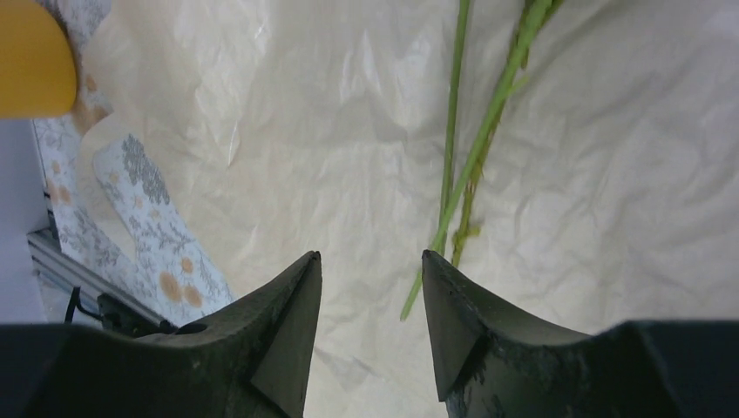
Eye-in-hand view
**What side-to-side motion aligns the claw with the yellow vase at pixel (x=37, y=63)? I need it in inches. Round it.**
13 in to the left

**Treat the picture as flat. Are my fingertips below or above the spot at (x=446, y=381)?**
Above

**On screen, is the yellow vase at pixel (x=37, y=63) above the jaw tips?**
Yes

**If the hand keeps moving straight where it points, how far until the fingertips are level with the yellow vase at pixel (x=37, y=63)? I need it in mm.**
Around 267 mm

